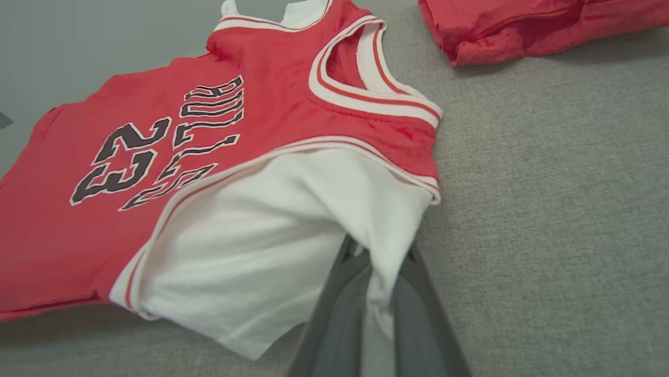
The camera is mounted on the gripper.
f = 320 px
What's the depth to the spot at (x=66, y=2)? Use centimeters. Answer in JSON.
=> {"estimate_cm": 63}
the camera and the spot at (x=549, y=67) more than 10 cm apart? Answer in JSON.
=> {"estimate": true}
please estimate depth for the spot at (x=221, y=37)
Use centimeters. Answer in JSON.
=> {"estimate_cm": 30}
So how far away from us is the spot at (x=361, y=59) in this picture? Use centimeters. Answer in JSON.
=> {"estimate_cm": 24}
